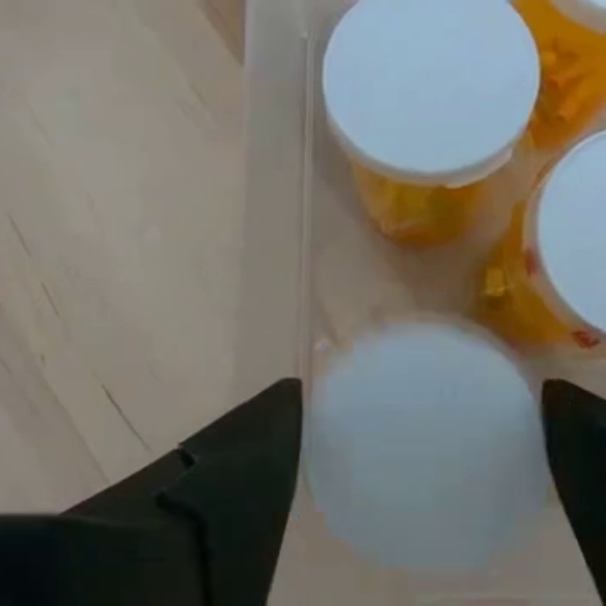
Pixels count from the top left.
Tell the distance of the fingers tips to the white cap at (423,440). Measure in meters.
0.017 m
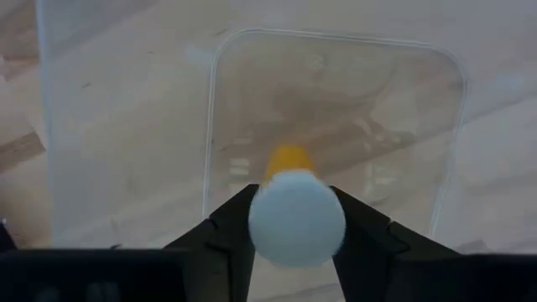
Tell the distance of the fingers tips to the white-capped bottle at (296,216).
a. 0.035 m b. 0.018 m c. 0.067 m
a.
